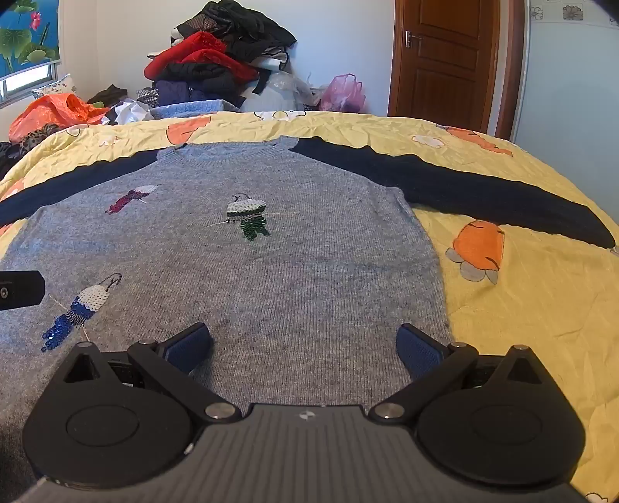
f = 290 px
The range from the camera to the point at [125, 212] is two hundred forty-nine millimetres.
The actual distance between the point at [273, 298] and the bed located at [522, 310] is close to one hundred sixty-nine millimetres.
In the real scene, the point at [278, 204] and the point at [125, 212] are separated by one hundred fifty-nine millimetres, point to point.
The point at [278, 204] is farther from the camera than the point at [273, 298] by eighty-six millimetres.
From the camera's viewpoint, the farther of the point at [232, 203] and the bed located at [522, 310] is the point at [232, 203].
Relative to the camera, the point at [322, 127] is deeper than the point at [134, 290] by two hundred eighty millimetres.
